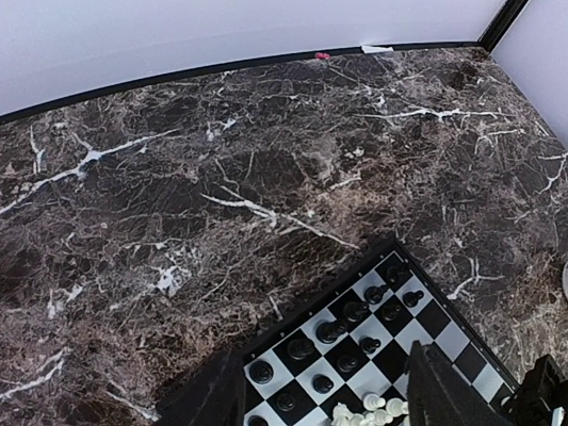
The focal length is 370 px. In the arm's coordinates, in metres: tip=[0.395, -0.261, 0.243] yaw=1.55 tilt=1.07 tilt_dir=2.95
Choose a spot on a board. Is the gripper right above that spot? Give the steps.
Board: pixel (429, 322)
Going straight down, the gripper lands at: (247, 387)
Gap right in the image ≈ 0.172 m
Gap up in the image ≈ 0.063 m
Image right, in the arm's axes = (cos(yaw), sin(yaw)) = (cos(1.55), sin(1.55)) = (0.021, 1.000)
Image up, in the arm's axes = (-sin(yaw), cos(yaw)) = (-1.000, 0.021)
Move = gap right × image right + gap up × image up = 0.172 × (0.021, 1.000) + 0.063 × (-1.000, 0.021) = (-0.059, 0.173) m
New position = tip + move = (0.395, -0.261) + (-0.059, 0.173) = (0.336, -0.088) m
Length of the move = √((-0.059)² + 0.173²) = 0.183 m
Lined up (within 0.02 m)? 0.183 ≥ 0.02, so no
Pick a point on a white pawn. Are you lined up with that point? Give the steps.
White pawn: pixel (373, 402)
Going straight down, the gripper lands at: (247, 387)
Gap right in the image ≈ 0.104 m
Gap up in the image ≈ -0.013 m
Image right, in the arm's axes = (cos(yaw), sin(yaw)) = (cos(1.55), sin(1.55)) = (0.021, 1.000)
Image up, in the arm's axes = (-sin(yaw), cos(yaw)) = (-1.000, 0.021)
Move = gap right × image right + gap up × image up = 0.104 × (0.021, 1.000) + (-0.013) × (-1.000, 0.021) = (0.015, 0.104) m
New position = tip + move = (0.395, -0.261) + (0.015, 0.104) = (0.410, -0.157) m
Length of the move = √(0.015² + 0.104²) = 0.105 m
Lined up (within 0.02 m)? 0.105 ≥ 0.02, so no
